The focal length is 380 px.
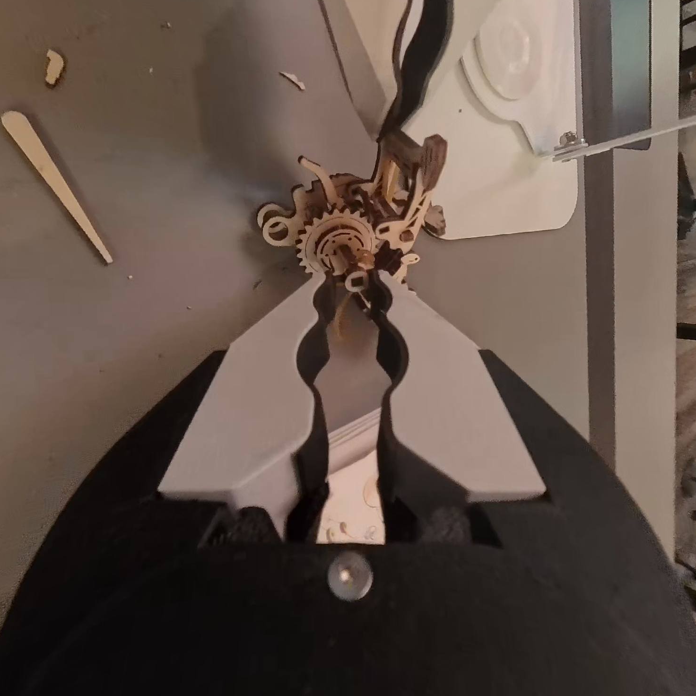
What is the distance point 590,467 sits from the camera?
6.9 centimetres

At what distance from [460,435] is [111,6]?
0.601ft

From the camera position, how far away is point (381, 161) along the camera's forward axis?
13.9 centimetres

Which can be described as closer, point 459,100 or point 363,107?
point 363,107

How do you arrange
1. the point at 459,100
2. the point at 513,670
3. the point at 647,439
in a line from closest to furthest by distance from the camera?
the point at 513,670, the point at 459,100, the point at 647,439

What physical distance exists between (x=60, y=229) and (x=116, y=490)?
11.2 centimetres

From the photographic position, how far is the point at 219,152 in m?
0.153

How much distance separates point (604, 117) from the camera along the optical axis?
296mm

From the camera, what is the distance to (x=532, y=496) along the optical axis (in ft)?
0.215

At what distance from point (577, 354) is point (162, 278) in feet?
1.035

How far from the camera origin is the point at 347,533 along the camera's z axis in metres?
0.195

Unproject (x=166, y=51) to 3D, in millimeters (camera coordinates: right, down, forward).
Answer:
(-70, -115, 138)

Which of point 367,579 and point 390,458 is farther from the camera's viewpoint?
point 390,458

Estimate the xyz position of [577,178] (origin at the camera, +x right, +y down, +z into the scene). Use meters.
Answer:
(0.177, -0.131, 0.280)

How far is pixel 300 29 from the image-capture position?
0.530ft

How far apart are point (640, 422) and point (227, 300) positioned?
43.3 cm

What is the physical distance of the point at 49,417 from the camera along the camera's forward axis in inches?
5.52

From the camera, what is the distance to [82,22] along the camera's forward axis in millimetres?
124

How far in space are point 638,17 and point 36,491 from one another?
1.721 feet

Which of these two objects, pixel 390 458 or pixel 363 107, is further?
pixel 363 107

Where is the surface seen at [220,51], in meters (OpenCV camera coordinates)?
(-0.053, -0.123, 0.147)

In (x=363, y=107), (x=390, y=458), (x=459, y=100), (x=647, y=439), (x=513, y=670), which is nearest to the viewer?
(x=513, y=670)

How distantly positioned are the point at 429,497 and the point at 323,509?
125mm
